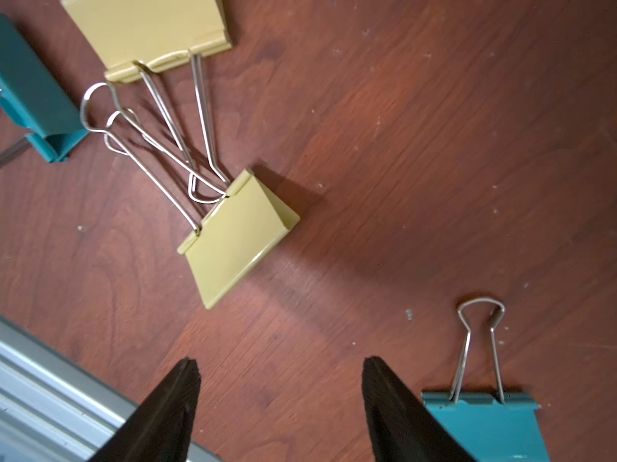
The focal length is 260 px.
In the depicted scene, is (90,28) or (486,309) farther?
(486,309)

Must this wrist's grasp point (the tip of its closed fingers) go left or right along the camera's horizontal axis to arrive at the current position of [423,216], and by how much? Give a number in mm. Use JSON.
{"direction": "right", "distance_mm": 59}

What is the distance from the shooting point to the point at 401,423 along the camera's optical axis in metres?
0.077

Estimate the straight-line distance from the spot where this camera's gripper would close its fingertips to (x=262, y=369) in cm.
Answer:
6.3

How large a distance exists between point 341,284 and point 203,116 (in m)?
0.096

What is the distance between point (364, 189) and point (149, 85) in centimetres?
9.8

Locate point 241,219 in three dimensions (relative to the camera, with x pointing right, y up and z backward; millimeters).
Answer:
(-29, 4, -105)

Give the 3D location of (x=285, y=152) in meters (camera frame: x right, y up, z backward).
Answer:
(-0.010, 0.032, -0.111)

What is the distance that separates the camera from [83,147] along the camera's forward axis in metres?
0.110

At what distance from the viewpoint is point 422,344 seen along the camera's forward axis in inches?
5.64

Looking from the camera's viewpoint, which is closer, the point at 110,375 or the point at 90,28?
the point at 90,28

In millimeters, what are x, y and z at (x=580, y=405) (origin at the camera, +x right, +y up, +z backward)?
(144, -87, -156)

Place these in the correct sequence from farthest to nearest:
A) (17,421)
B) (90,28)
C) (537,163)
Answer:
(17,421), (537,163), (90,28)

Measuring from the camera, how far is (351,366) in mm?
148

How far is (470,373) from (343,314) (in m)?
0.076

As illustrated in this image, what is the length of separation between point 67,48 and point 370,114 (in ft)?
0.420

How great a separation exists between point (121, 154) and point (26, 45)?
0.052 meters

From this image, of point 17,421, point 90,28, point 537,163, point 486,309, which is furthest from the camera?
point 17,421

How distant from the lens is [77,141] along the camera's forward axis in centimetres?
10.5

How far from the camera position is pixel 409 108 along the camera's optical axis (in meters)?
0.107

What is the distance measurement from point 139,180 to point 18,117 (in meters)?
0.056

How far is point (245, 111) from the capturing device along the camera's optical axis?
10.6 centimetres

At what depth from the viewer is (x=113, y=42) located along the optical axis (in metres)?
0.086

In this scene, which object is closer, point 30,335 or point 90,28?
point 90,28

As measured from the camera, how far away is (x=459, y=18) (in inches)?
3.83

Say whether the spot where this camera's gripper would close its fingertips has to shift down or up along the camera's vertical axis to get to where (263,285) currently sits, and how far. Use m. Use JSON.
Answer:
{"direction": "up", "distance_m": 0.024}

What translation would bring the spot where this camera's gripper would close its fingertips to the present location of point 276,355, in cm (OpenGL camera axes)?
(-1.0, -1.6, -5.1)
